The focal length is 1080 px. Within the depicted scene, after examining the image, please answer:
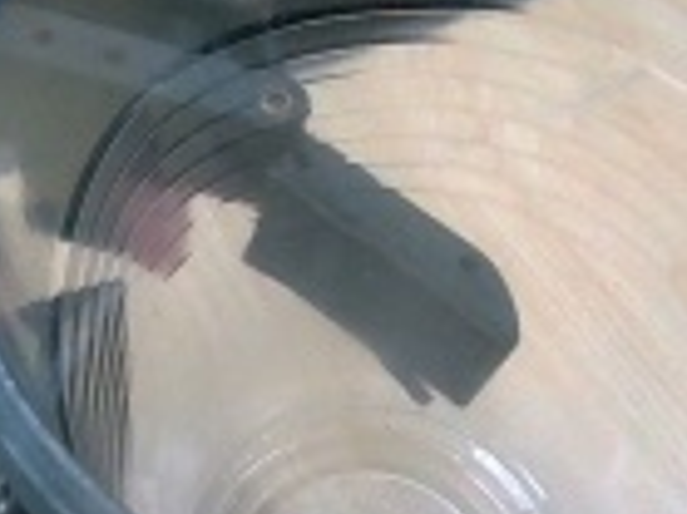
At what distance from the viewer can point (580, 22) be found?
0.114 metres

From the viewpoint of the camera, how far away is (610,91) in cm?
11.7

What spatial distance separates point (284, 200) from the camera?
0.137 m

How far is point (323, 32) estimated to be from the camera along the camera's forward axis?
0.392 ft

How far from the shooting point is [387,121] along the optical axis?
5.11 inches

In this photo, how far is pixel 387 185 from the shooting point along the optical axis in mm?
135

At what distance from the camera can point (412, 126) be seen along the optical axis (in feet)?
0.427
